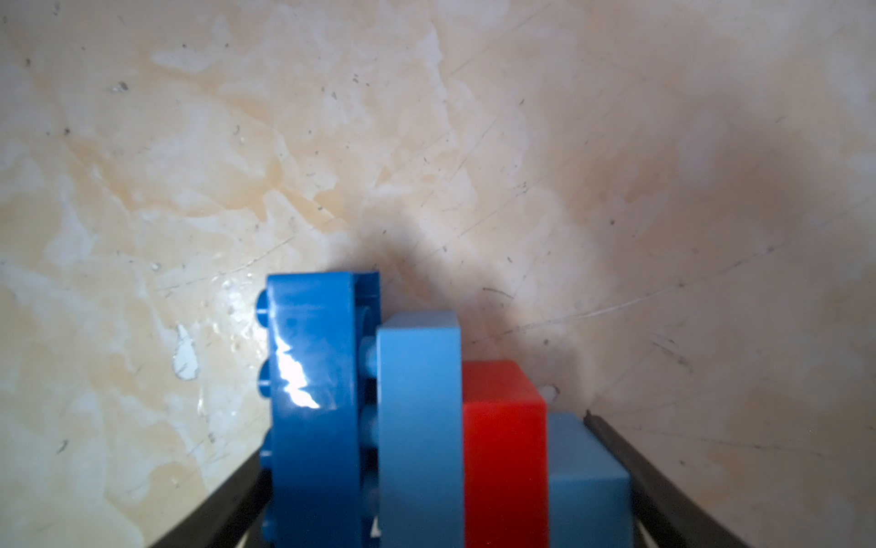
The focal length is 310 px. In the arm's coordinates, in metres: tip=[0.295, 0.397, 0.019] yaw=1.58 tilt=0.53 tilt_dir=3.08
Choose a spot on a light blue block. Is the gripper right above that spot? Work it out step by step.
Light blue block: pixel (591, 505)
Where the gripper would land: (442, 445)
Offset right in the image ≈ 0.034 m
Offset up in the image ≈ -0.001 m
Image right, in the arm's axes = (cos(yaw), sin(yaw)) = (cos(1.58), sin(1.58)) = (-0.009, 1.000)
Image up, in the arm's axes = (-sin(yaw), cos(yaw)) = (-1.000, -0.009)
Move = offset right * image right + offset up * image up = 0.034 * (-0.009, 1.000) + (-0.001) * (-1.000, -0.009) = (0.001, 0.034) m
New position = tip + move = (0.295, 0.397) + (0.001, 0.034) = (0.296, 0.431) m
Distance to move = sqrt(0.001^2 + 0.034^2) = 0.034 m
Lined up (within 0.02 m)? 0.034 >= 0.02, so no
